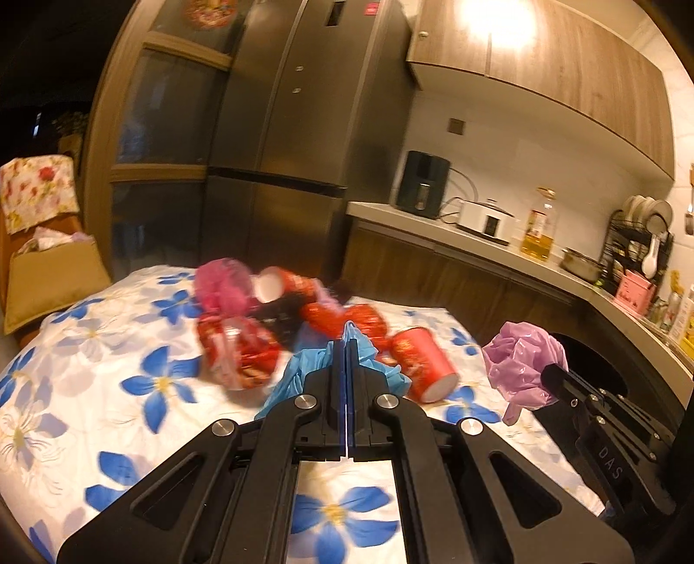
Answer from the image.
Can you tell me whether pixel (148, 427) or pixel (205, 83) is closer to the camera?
pixel (148, 427)
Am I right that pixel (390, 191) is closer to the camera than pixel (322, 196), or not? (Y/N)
N
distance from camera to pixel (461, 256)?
roughly 871 millimeters
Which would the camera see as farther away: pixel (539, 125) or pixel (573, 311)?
pixel (539, 125)
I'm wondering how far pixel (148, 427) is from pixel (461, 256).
roughly 940 millimeters
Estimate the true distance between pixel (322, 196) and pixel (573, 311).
roughly 1022 millimeters
